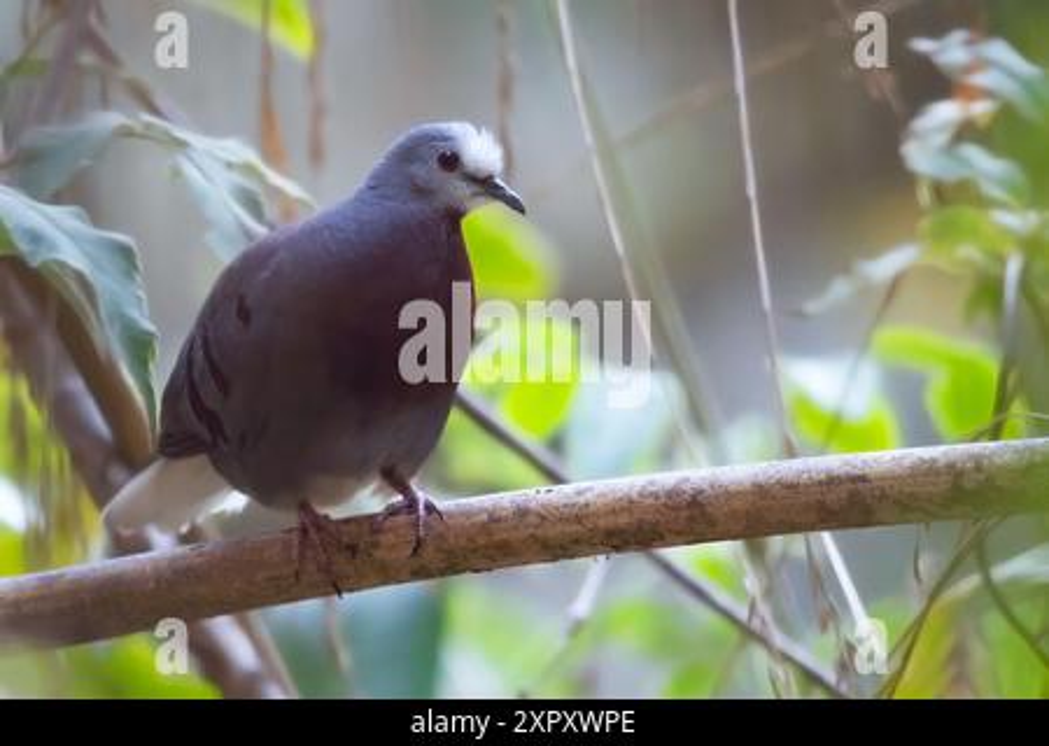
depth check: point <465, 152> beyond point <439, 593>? No
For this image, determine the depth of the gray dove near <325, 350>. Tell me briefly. Its depth is about 759mm.
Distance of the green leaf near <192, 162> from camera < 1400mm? Yes
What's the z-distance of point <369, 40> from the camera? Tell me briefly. About 922mm from the camera.
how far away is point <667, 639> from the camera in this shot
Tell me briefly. Roughly 960mm from the viewpoint.
